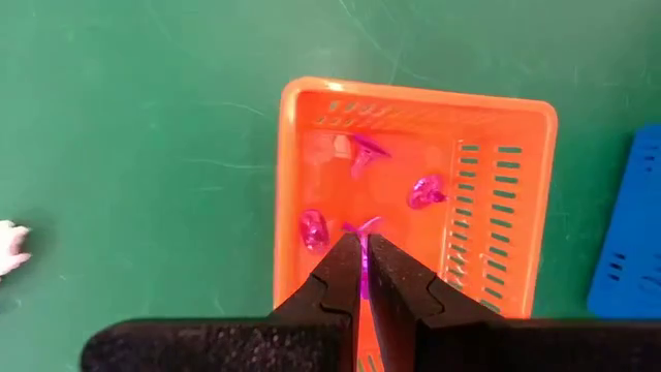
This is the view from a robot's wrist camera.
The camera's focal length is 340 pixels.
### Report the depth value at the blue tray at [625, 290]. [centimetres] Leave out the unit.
20.2

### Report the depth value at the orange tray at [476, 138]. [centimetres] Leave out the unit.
17.0

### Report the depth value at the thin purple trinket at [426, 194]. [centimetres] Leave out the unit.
18.5

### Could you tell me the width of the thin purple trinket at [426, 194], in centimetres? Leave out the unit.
2.0

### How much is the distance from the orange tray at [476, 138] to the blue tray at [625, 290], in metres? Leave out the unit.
0.140

